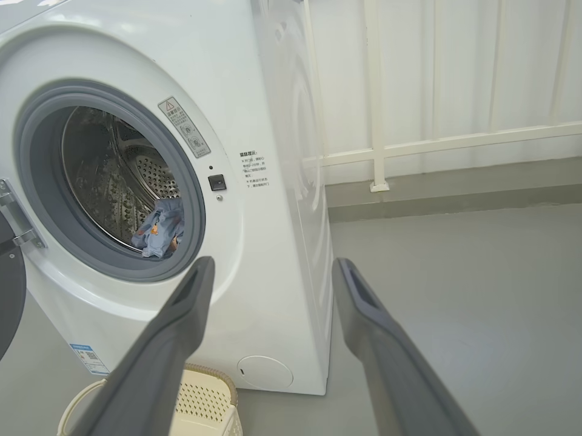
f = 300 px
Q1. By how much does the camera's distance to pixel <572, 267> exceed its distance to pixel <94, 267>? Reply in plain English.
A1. Around 25.3 cm deeper.

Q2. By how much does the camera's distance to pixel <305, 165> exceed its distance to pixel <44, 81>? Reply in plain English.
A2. Around 16.0 cm deeper.

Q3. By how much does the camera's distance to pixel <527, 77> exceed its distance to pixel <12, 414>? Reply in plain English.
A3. Around 37.7 cm deeper.

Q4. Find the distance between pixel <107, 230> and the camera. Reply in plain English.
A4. It's about 56.8 cm away.

